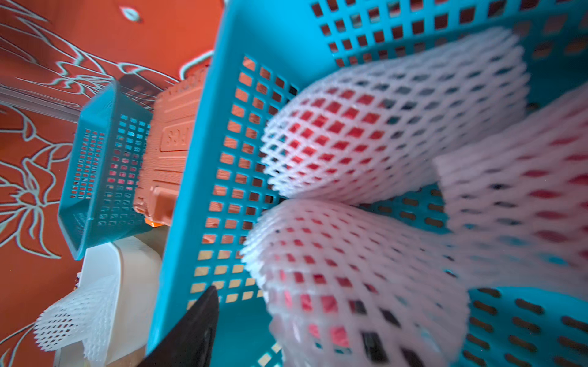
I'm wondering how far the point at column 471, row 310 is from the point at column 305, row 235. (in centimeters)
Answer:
10.6 cm
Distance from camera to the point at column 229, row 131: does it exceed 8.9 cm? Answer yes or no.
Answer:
yes
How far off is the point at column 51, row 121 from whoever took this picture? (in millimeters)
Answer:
594 mm
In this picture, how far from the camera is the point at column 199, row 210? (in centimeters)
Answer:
13.5 cm
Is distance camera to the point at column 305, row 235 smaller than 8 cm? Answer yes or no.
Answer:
no
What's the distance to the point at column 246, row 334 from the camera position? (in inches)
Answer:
5.8 in
